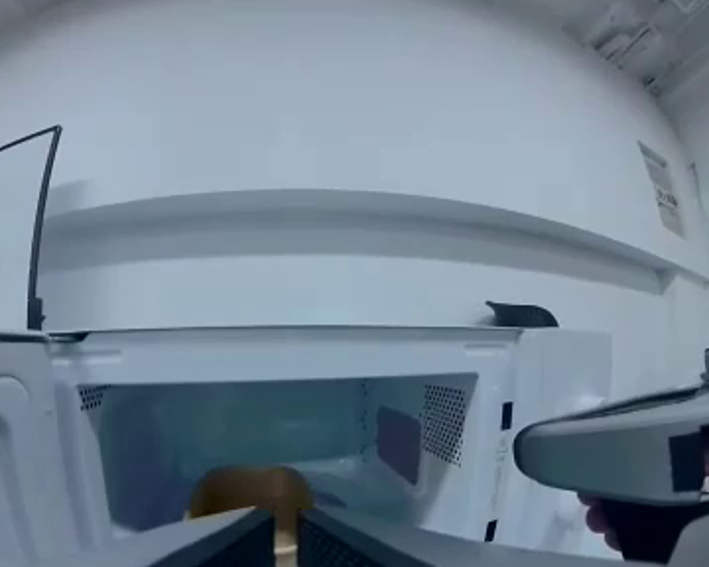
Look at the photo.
What's the depth of the microwave at <463, 479> in this frame? Answer: Around 8.4 inches.
Does the gap between the lens and pixel <156, 117> exceed 20 inches? True or false? Answer: True
How much is the distance from the microwave at <463, 479> to pixel <85, 412>? Answer: About 11.5 inches apart.
In the actual world, pixel <266, 231> is how far from pixel <329, 229>? Answer: About 8.8 inches, straight-line.
How far does pixel <266, 231> lie from the point of view of this shot? Answer: I'd say 40.8 inches.
Could you check which is nearer to the camera, pixel <85, 412> or pixel <152, 241>? Answer: It's pixel <85, 412>.
How much distance separates the camera from pixel <44, 262>? Answer: About 31.9 inches.
